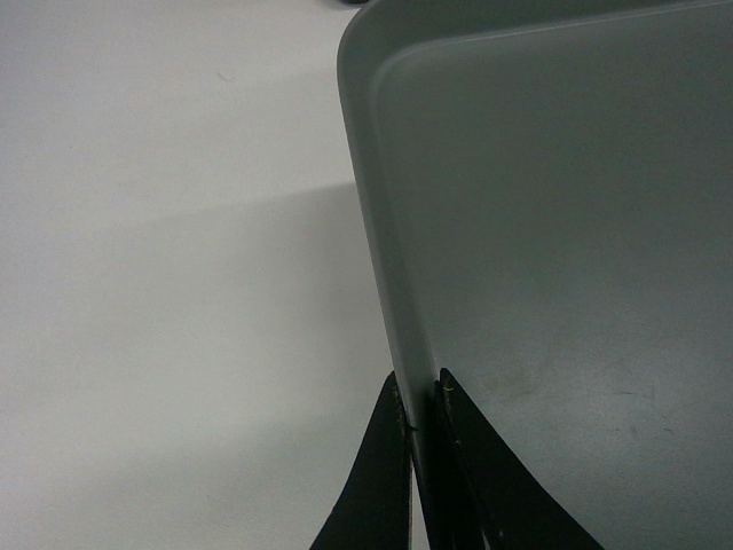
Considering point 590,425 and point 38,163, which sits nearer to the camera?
point 590,425

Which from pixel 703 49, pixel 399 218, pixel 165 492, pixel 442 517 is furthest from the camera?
pixel 165 492

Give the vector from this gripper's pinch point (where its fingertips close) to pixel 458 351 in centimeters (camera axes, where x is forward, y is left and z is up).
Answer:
(1.0, -1.1, 0.6)

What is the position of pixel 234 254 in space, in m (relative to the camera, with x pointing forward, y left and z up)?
(0.226, 0.068, 0.013)

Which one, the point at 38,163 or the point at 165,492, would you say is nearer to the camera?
the point at 165,492

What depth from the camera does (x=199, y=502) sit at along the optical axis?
0.570ft

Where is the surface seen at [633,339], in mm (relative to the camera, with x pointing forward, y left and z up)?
(109, -62, -14)

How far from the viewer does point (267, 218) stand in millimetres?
235

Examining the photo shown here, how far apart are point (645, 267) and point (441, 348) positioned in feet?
0.185

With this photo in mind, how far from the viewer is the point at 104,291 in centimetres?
22.1

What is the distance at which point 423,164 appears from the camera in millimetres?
136

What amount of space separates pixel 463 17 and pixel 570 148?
0.059 metres

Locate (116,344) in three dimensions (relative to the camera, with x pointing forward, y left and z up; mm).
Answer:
(207, 116, -28)

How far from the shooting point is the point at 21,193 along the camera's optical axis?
0.257 metres

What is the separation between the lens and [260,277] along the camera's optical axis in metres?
0.219

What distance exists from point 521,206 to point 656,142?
4.7 cm

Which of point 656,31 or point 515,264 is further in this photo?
point 656,31

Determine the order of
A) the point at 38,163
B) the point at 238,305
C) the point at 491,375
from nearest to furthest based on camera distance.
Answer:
the point at 491,375 → the point at 238,305 → the point at 38,163

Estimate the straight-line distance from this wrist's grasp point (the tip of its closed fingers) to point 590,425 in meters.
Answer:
0.040

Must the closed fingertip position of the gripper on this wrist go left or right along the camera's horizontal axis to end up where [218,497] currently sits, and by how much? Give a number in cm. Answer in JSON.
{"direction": "left", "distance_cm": 6.8}

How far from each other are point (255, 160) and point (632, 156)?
0.189 m

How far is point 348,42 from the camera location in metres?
0.135

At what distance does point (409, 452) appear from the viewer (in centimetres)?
7.6

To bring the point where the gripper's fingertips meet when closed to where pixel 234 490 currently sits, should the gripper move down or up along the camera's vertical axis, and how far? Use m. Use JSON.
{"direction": "down", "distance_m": 0.057}

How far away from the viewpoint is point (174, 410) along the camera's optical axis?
19.0 cm

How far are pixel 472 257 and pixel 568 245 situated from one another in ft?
0.083

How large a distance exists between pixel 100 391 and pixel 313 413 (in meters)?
0.093
